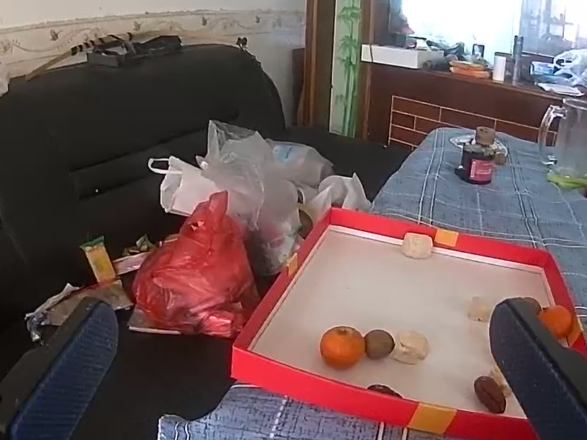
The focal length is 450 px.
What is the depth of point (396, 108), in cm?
151.3
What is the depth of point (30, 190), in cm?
83.1
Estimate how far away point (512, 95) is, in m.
1.231
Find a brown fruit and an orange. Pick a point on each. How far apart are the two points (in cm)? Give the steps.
Brown fruit: pixel (379, 342), depth ~ 29.3 cm
Orange: pixel (343, 345), depth ~ 28.0 cm
Difference across the image ~ 2.7 cm
Depth difference = 29.3 - 28.0 = 1.3 cm
Distance = sqrt(difference across the image**2 + depth difference**2) = sqrt(2.7**2 + 1.3**2) = 3.0 cm
